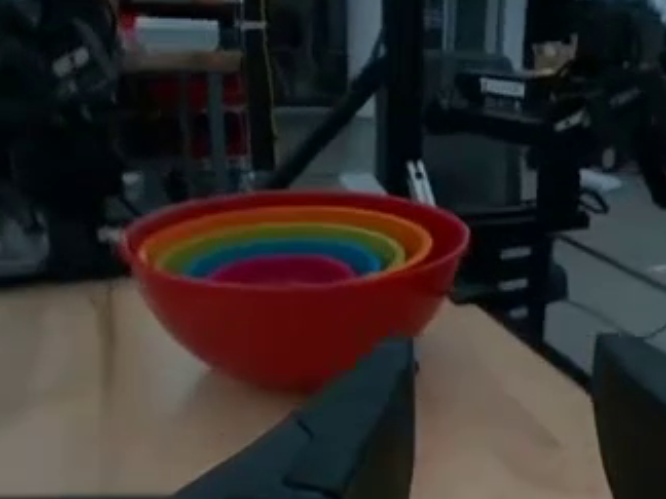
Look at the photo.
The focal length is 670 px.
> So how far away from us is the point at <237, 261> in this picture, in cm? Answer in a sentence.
From the viewpoint of this photo, the point at <237, 261> is 57.7 cm away.
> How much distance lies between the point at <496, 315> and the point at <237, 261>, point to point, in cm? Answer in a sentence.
The point at <496, 315> and the point at <237, 261> are 24.4 cm apart.
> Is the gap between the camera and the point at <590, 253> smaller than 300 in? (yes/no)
Yes
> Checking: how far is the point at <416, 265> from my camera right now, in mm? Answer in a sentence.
Looking through the camera, the point at <416, 265> is about 480 mm away.
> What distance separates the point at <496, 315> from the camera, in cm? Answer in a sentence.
From the viewpoint of this photo, the point at <496, 315> is 62.4 cm away.
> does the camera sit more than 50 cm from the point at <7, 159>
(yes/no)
Yes
